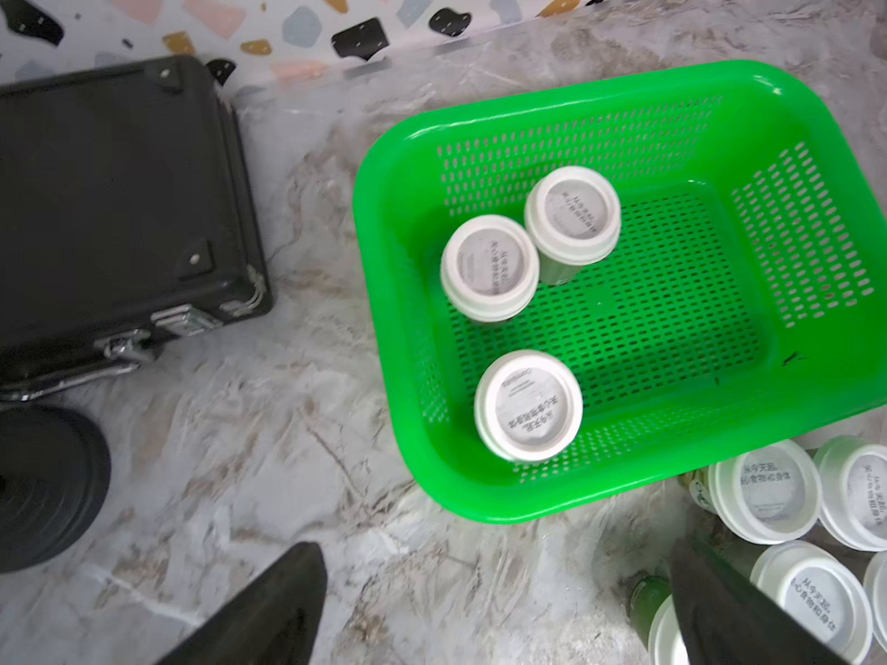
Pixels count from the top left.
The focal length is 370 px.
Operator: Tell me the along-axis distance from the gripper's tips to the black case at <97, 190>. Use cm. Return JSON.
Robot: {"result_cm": 23.0}
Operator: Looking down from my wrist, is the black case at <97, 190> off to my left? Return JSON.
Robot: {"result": true}
